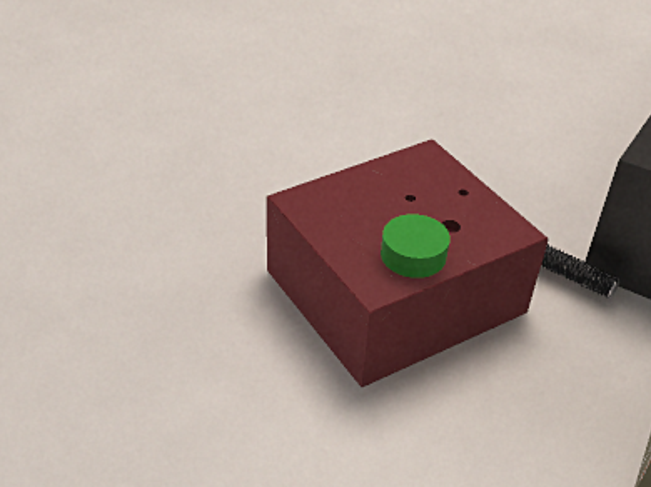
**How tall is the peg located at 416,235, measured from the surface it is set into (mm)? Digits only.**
11

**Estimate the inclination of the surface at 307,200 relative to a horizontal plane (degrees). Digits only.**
0

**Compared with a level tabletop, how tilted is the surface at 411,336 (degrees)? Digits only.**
90

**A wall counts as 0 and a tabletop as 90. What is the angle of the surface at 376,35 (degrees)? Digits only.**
90

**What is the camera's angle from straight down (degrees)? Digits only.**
49

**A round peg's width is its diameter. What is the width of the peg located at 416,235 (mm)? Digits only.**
28

